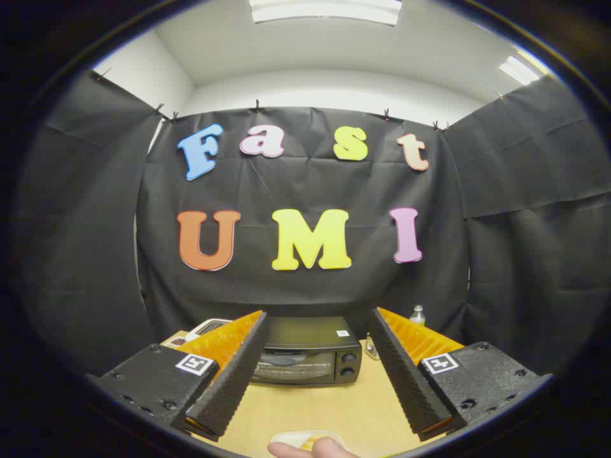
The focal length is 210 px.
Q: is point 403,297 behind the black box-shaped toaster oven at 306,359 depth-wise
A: Yes.
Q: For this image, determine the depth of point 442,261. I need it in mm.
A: 909 mm.
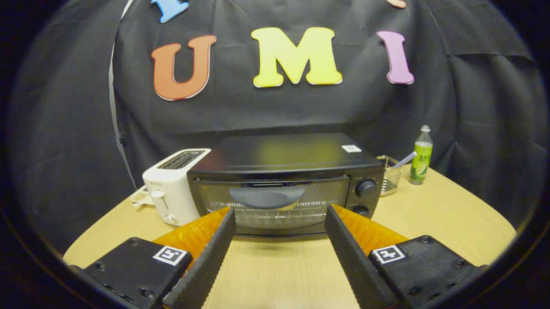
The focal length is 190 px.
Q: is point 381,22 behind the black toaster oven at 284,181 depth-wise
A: Yes.
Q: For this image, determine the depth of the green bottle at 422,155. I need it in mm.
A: 410 mm.
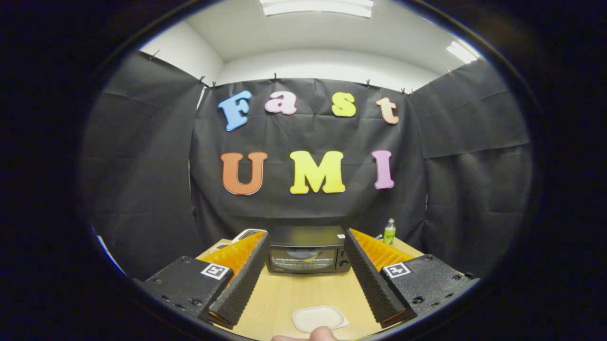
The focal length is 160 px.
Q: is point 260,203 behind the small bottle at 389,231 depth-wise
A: Yes.
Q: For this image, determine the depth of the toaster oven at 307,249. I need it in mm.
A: 486 mm.
